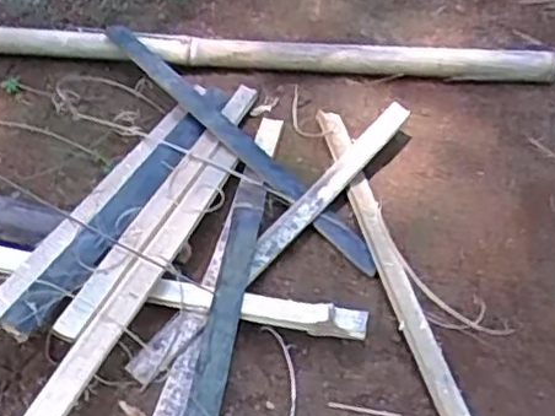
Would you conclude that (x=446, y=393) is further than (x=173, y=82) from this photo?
No

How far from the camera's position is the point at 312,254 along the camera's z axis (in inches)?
31.58

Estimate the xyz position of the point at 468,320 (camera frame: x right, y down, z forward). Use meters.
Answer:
(0.190, 0.113, 0.765)

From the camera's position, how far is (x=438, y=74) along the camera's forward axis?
0.984m

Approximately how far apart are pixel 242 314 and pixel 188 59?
38.9 cm

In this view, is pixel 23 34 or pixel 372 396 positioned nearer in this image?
pixel 372 396

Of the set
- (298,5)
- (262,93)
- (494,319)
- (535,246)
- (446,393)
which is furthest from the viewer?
(298,5)

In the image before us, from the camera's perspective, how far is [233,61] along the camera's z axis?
95.5cm

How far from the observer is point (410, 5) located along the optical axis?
1.073 metres

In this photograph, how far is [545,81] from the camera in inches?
38.66

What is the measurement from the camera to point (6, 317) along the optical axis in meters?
0.626

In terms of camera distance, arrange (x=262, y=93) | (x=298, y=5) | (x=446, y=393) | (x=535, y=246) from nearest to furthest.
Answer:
(x=446, y=393) < (x=535, y=246) < (x=262, y=93) < (x=298, y=5)

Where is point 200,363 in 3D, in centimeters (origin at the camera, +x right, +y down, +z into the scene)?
(-7.0, 14.3, 67.7)

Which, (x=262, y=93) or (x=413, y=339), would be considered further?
(x=262, y=93)

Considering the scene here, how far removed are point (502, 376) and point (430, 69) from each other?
1.378 feet

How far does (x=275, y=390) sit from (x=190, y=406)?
86 millimetres

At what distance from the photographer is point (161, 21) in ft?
3.399

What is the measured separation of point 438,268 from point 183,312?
281 millimetres

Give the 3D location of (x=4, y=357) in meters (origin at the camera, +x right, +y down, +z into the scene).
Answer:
(-0.259, 0.142, 0.688)

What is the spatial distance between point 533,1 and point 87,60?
619 mm

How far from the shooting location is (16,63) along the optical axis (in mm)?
935

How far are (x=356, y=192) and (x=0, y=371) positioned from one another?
42.1cm

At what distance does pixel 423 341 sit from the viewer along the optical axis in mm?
739
